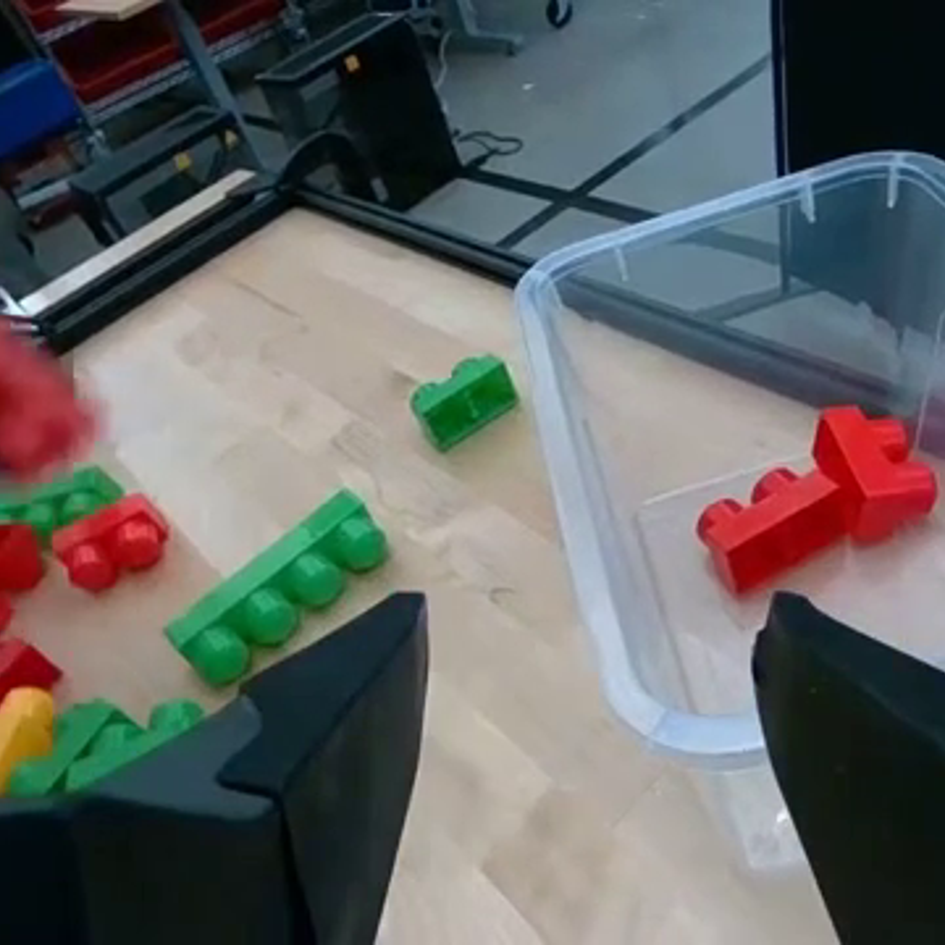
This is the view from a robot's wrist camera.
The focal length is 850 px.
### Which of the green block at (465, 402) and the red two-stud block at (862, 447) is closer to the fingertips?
the red two-stud block

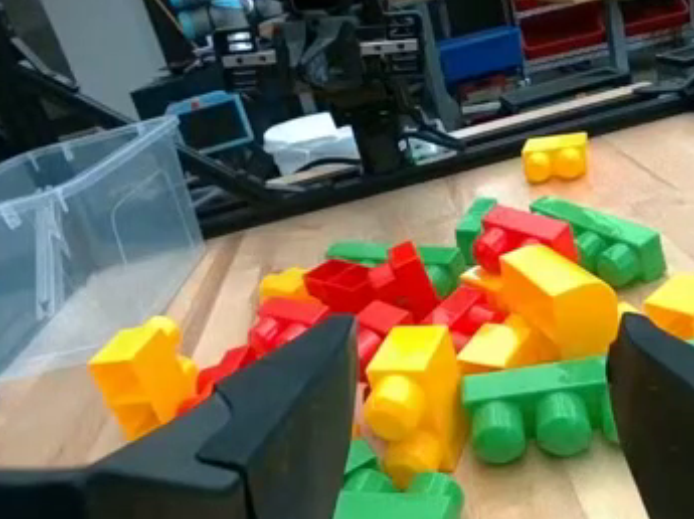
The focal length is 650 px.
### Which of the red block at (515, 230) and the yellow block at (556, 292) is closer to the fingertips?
the yellow block

